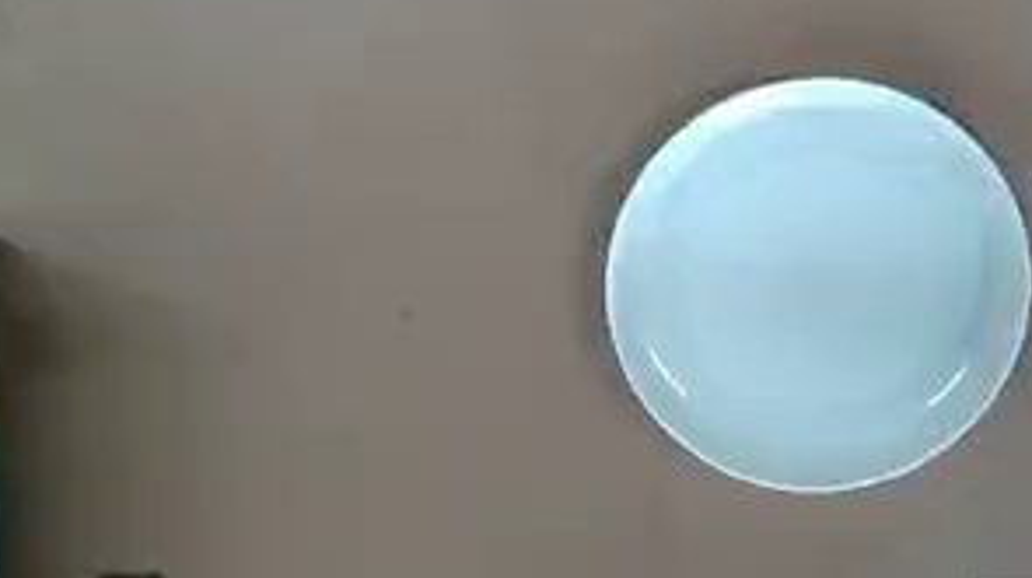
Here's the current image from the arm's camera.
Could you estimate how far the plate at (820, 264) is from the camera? Close to 59.8 centimeters.
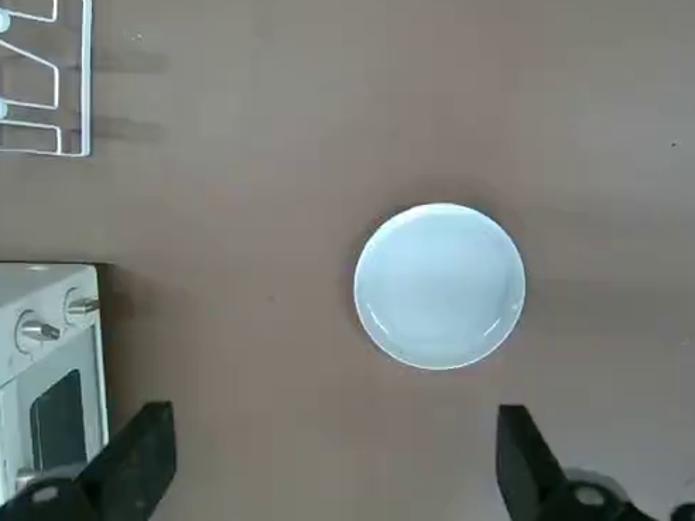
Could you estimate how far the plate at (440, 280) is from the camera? Close to 60.1 centimeters.
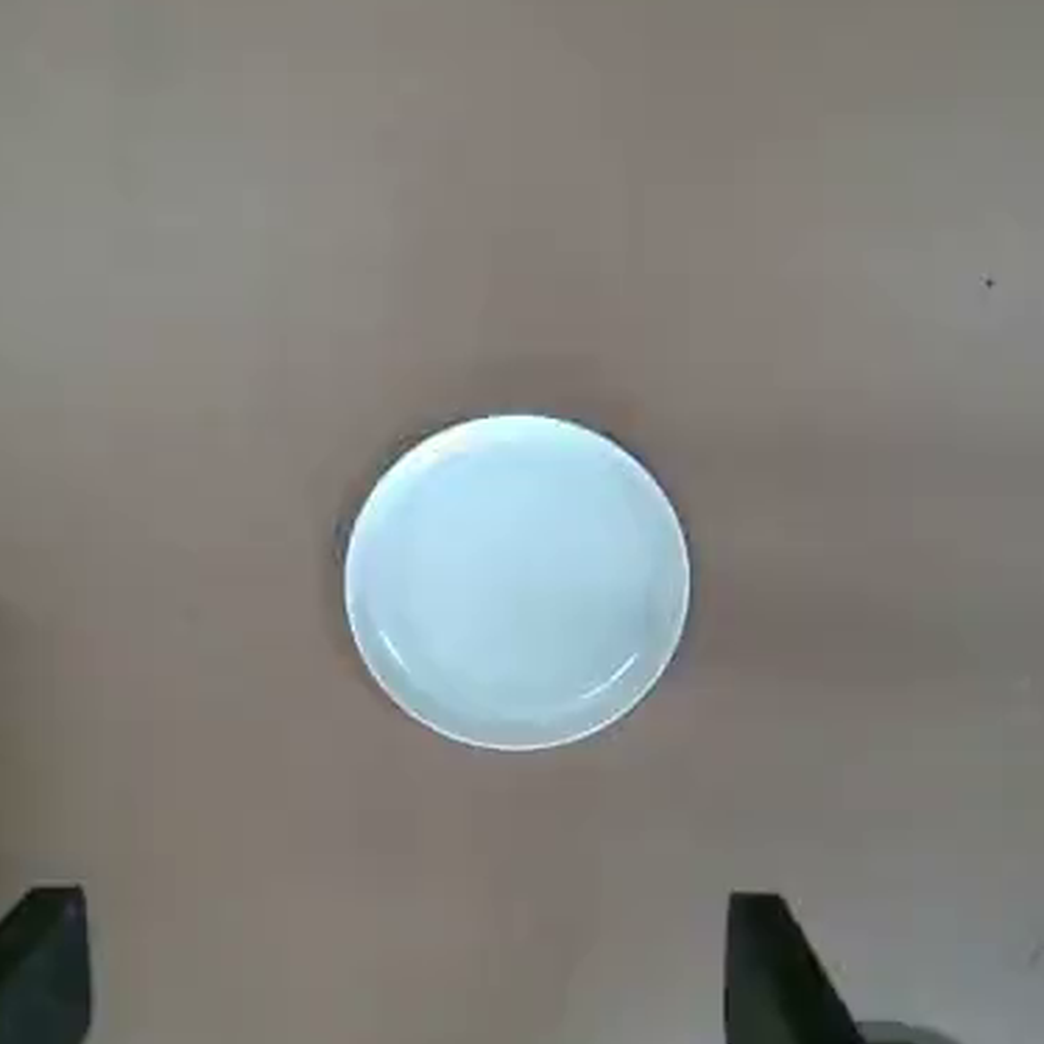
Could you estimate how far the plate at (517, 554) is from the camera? Close to 58.8 centimeters.
